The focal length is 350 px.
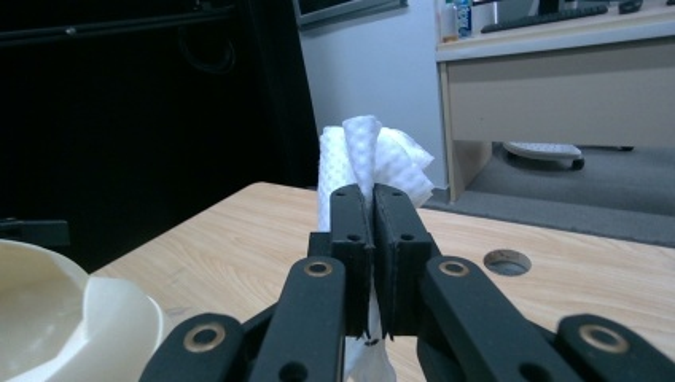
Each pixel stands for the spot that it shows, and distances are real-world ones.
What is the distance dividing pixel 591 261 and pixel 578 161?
1620mm

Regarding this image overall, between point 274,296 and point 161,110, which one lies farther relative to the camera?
point 161,110

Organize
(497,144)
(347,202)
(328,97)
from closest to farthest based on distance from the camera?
(347,202), (328,97), (497,144)

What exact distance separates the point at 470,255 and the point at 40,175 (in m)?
1.36

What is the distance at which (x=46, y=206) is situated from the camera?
1.16 m

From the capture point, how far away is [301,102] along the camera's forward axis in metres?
1.63

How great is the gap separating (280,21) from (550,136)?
119.7 centimetres

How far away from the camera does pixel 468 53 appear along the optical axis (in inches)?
53.08

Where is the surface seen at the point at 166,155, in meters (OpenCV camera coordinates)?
(-0.711, -0.148, 1.439)

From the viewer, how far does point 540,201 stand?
151.4cm

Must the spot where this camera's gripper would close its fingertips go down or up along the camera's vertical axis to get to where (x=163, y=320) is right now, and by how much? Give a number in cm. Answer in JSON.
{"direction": "down", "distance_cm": 7.4}

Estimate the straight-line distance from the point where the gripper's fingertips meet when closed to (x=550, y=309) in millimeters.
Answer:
299

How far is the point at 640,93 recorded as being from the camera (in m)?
1.07

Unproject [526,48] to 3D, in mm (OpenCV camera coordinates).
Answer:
(666, -501, 1210)

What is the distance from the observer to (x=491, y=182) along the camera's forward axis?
175.6cm

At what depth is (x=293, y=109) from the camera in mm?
1648

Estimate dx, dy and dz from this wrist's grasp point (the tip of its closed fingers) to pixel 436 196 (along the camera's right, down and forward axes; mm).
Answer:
(490, 23, 1613)

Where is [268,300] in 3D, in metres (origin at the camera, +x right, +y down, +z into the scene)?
(-0.082, 0.130, 0.412)

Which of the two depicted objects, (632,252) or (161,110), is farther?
(161,110)

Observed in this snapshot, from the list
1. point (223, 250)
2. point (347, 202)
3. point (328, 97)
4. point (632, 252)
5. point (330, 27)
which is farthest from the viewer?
point (328, 97)

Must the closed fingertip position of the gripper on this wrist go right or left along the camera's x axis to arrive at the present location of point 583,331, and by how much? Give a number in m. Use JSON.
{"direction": "right", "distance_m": 0.030}

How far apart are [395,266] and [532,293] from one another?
0.33 m

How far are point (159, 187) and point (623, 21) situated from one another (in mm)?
1751

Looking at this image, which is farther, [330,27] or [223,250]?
[330,27]

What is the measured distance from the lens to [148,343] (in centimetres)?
19.0

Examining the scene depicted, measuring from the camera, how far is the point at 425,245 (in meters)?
0.07
